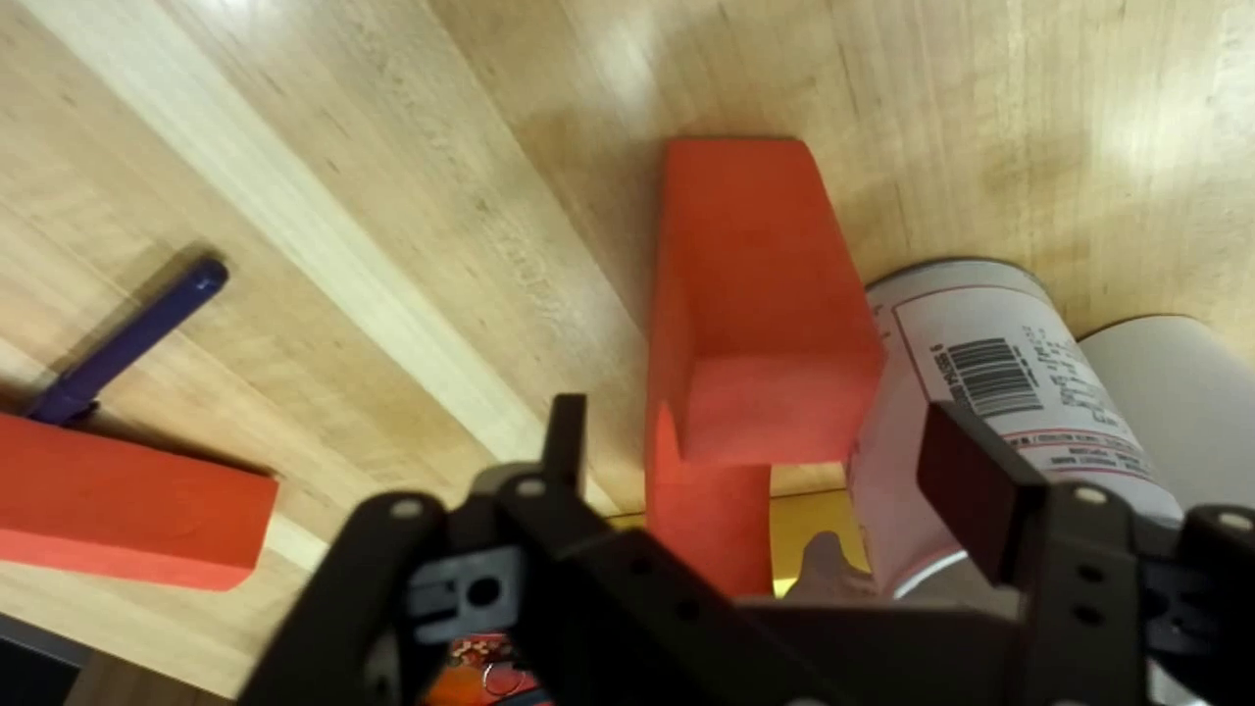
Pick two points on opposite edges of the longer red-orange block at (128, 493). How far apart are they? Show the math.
Real size: about 4.6 cm
Opposite edges: (110, 575), (140, 446)
Size in pixels = sqrt((140 - 110)^2 + (575 - 446)^2) = 132 px
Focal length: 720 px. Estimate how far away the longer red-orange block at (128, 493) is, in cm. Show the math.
Depth = focal length * real size / size in pixels = 720 * 4.6 / 132 = 25.1 cm
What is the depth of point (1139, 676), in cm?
7.3
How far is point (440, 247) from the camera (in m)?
0.204
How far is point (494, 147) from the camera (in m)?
0.180
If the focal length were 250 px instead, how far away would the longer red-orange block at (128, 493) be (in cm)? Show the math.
Depth = focal length * real size / size in pixels = 250 * 4.6 / 132 = 8.7 cm
